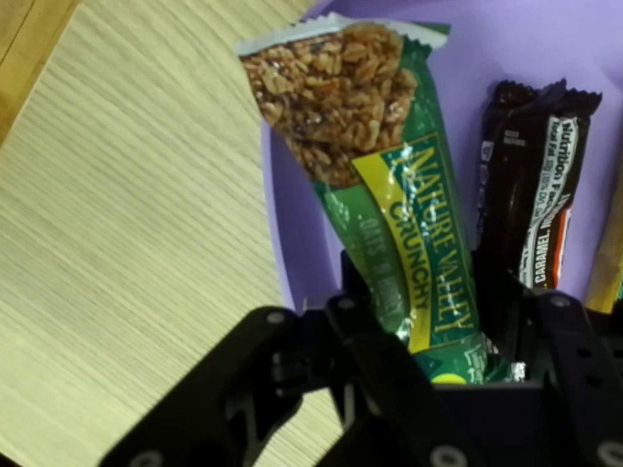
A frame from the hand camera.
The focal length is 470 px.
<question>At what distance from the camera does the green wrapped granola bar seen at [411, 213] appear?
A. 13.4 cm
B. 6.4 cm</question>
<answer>A.</answer>
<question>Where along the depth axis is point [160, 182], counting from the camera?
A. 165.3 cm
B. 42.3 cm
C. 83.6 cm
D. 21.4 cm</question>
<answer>D.</answer>
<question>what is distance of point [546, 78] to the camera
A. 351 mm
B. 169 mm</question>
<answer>B.</answer>
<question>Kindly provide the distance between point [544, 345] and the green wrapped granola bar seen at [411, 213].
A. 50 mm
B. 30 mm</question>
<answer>A.</answer>
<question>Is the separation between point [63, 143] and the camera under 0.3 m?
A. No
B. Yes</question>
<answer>B.</answer>
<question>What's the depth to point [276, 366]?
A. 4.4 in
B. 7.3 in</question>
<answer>A.</answer>
